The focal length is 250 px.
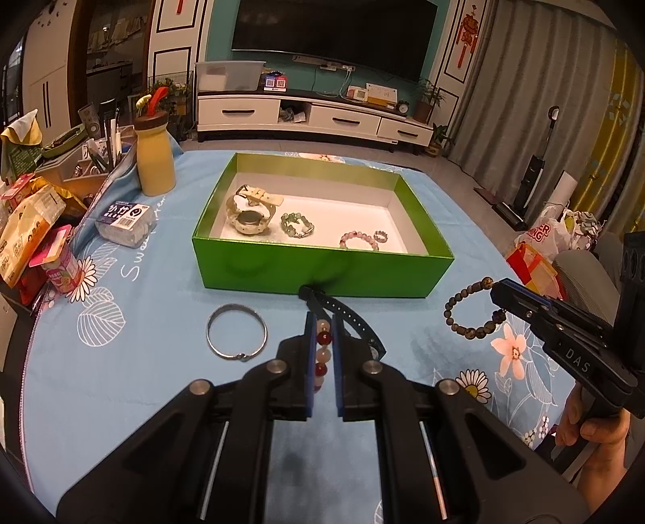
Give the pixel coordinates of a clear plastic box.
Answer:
(124, 223)

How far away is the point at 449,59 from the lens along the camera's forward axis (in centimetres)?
168.6

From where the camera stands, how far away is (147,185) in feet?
1.104

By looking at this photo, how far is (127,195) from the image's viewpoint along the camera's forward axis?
1.016 ft

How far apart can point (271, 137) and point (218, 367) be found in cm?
190.9

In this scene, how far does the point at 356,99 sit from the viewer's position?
1.839 m

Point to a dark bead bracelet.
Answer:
(471, 310)

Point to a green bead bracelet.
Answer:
[296, 223]

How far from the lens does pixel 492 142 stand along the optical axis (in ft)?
6.156

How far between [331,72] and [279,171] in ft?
6.394

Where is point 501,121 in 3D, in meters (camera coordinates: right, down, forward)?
(1.762, -1.314, 1.693)

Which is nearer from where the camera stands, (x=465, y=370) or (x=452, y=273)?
(x=465, y=370)

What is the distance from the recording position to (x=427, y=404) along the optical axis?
65 mm

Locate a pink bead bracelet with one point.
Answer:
(359, 240)

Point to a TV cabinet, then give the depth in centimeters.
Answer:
[313,117], 169.4 centimeters

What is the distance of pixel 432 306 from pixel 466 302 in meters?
0.068

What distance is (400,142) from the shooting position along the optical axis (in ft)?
7.019

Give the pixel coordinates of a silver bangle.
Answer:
[236,337]

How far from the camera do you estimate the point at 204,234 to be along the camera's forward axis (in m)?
0.238

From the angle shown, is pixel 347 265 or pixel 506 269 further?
pixel 506 269

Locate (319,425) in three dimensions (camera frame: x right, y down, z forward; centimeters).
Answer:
(-0.3, 14.5, 17.6)

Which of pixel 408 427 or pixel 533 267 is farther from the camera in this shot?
pixel 533 267

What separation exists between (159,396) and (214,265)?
14.0 cm
